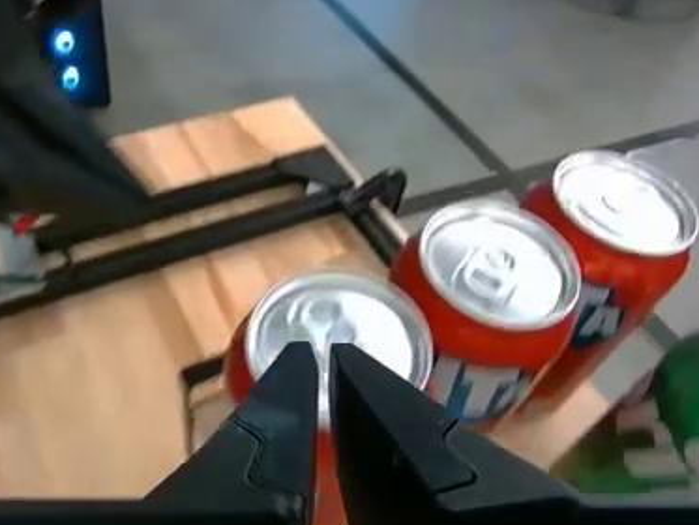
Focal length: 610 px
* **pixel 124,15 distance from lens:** 2.32 m
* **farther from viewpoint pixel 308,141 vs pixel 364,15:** pixel 364,15
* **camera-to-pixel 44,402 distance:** 0.42 m
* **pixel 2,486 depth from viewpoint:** 0.38 m
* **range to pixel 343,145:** 2.00 m
